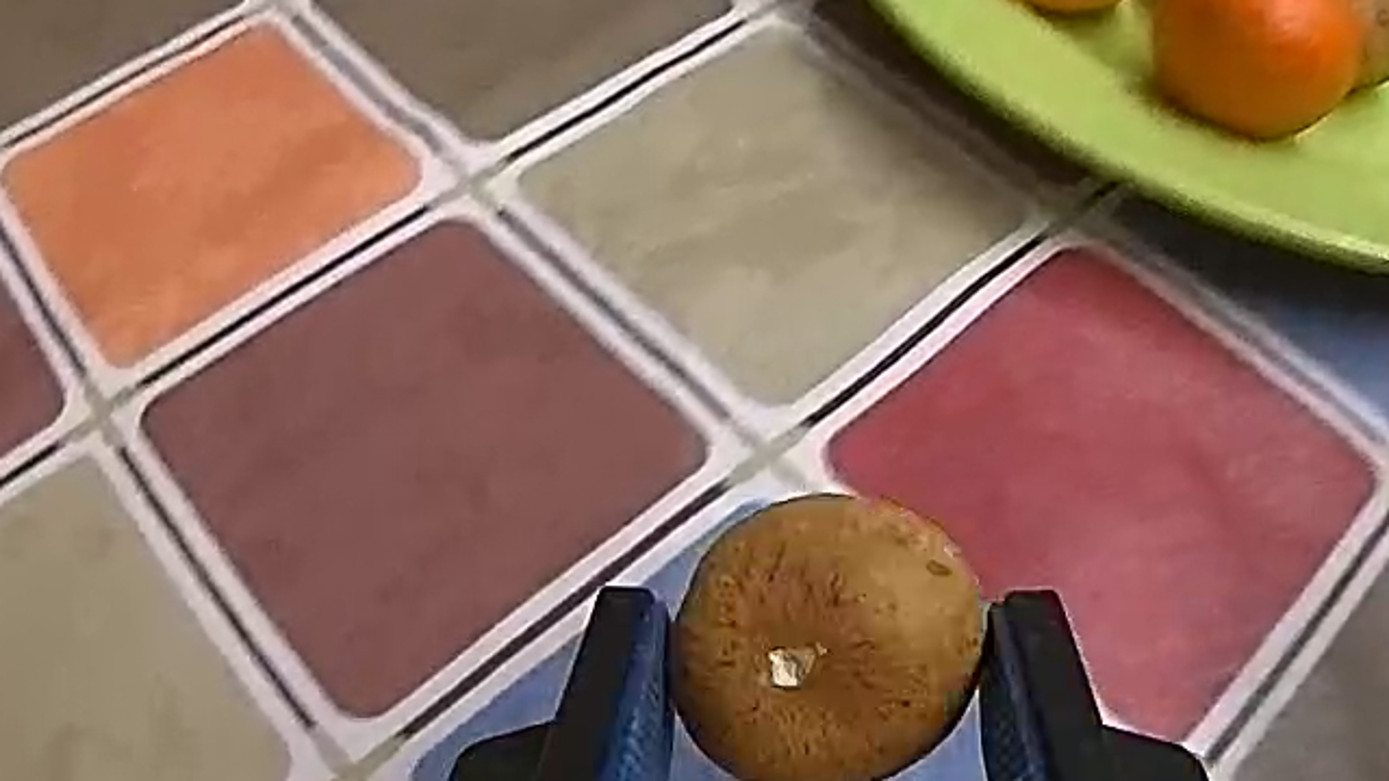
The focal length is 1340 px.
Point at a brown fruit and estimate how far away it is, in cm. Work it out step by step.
Position in the image: (834, 645)
Endpoints: (671, 643), (979, 643)
Apparent size = 979 − 671 = 308 px
Actual size ≈ 2.7 cm
Distance from the camera = focal length × actual size ÷ apparent size = 1340 × 2.7 ÷ 308 = 11.7 cm
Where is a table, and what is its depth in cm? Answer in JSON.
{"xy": [411, 417], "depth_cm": 19.5}
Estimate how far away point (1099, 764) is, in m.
0.088
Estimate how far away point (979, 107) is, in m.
0.255
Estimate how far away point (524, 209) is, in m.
0.226
